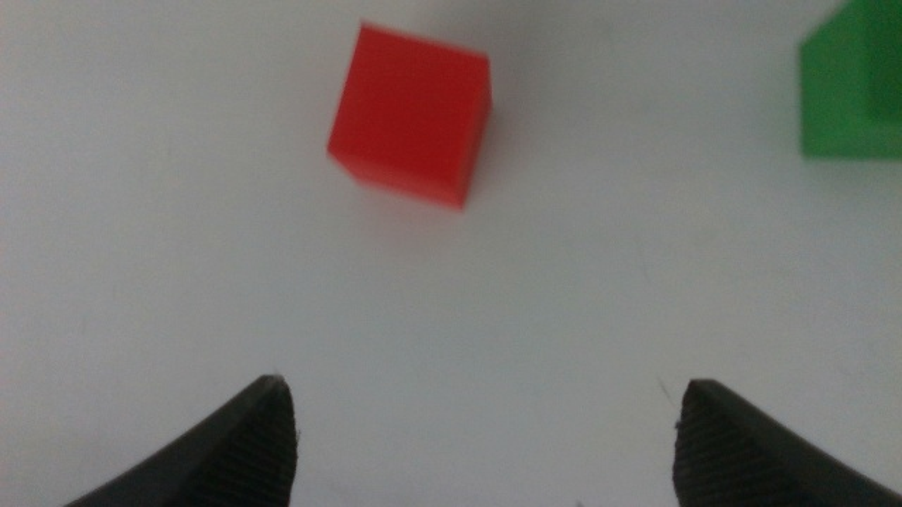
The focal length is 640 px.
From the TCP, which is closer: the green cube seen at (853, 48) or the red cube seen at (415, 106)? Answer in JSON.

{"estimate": "red cube"}

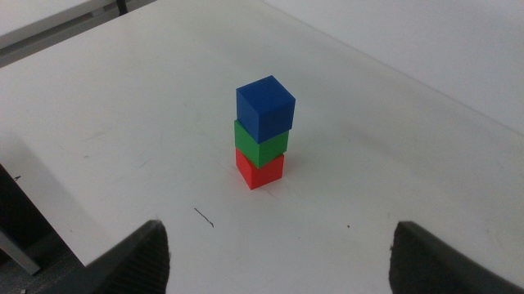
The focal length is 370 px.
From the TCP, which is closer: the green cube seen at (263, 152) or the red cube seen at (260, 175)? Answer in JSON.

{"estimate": "green cube"}

